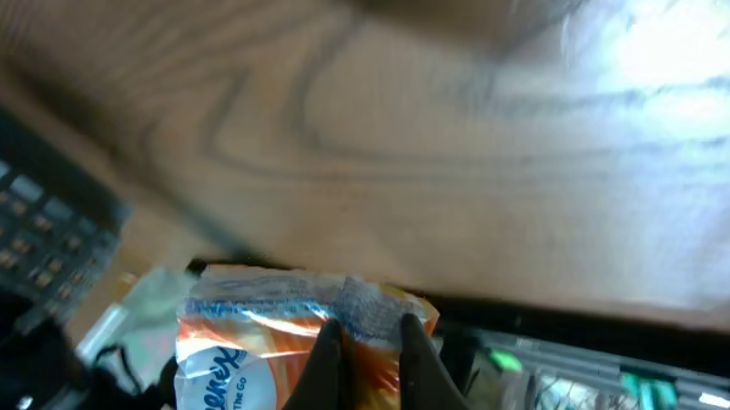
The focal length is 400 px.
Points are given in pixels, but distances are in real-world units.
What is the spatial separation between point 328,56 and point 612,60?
0.314ft

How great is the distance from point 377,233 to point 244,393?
163 millimetres

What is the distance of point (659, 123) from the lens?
0.117m

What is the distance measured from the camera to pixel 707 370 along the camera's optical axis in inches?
7.30

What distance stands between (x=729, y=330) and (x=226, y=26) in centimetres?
26.0

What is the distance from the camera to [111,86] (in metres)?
0.257

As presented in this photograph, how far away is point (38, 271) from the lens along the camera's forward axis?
423mm

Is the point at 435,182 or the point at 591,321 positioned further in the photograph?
the point at 591,321

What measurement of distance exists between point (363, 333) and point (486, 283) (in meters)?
0.178

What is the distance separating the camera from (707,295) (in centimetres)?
16.8

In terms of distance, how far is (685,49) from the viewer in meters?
0.099

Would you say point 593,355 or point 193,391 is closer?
point 193,391

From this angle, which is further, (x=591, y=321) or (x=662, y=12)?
(x=591, y=321)

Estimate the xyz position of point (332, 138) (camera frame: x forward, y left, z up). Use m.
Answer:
(0.197, 0.016, 0.033)

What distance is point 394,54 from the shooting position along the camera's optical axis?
140 millimetres

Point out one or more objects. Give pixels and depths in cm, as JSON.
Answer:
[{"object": "pack", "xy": [249, 333], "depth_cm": 10.1}]

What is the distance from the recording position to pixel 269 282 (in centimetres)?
10.5

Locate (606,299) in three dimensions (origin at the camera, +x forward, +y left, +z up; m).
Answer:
(0.202, -0.123, -0.048)
